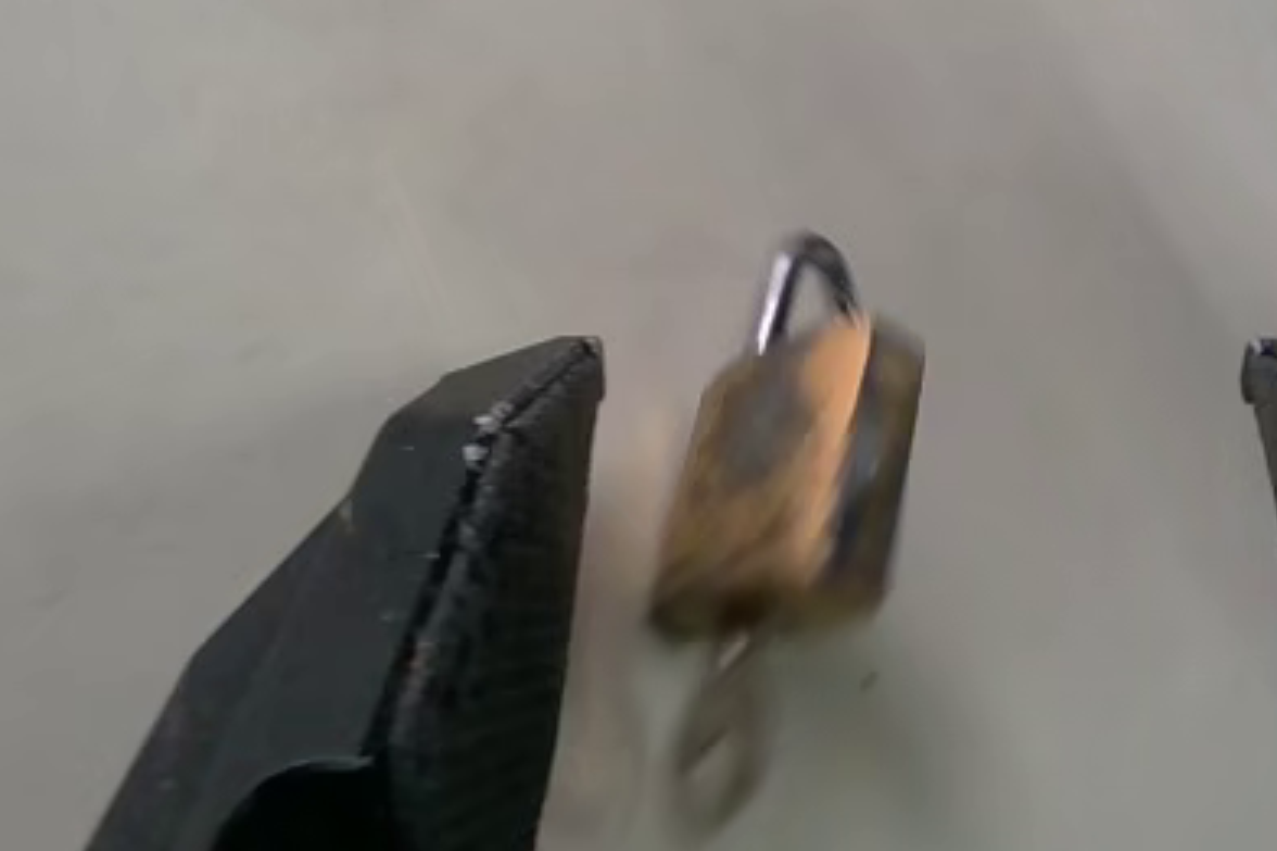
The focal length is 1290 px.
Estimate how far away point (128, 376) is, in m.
0.09
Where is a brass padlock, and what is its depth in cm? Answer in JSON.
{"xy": [780, 536], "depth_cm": 10.4}
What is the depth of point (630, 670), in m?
0.10
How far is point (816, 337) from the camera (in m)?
0.12
